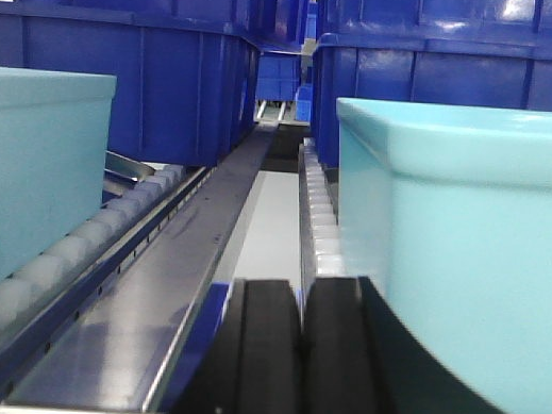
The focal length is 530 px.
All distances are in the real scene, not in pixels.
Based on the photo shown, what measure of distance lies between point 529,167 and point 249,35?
1.824ft

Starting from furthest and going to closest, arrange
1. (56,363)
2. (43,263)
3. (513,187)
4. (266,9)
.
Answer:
1. (266,9)
2. (43,263)
3. (56,363)
4. (513,187)

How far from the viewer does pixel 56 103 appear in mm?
355

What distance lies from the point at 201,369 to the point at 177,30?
1.813 feet

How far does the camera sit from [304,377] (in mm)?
84

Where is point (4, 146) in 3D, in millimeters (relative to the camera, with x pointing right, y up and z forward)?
(-153, 35, 306)

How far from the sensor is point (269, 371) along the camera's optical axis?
3.34 inches

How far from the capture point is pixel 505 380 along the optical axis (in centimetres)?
21.9

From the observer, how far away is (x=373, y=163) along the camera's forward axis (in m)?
0.234

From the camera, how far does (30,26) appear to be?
58.4 centimetres

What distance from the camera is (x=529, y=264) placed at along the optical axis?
19.8cm

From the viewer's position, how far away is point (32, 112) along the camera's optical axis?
327mm

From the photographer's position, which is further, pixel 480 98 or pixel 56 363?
pixel 480 98

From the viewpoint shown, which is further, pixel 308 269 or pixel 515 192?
pixel 308 269

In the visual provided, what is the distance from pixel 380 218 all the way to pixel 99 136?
282 millimetres

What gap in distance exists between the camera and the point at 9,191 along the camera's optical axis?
1.029 feet

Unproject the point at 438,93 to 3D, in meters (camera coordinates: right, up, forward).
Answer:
(0.185, 0.129, 0.584)

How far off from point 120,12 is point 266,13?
12.25 inches

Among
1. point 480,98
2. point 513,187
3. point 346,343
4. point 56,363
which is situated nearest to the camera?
point 346,343

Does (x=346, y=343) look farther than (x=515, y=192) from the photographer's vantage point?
No

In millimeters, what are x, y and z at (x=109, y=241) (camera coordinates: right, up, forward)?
(-127, -26, 413)

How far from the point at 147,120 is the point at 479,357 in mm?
481

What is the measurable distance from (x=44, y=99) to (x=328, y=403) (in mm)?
317
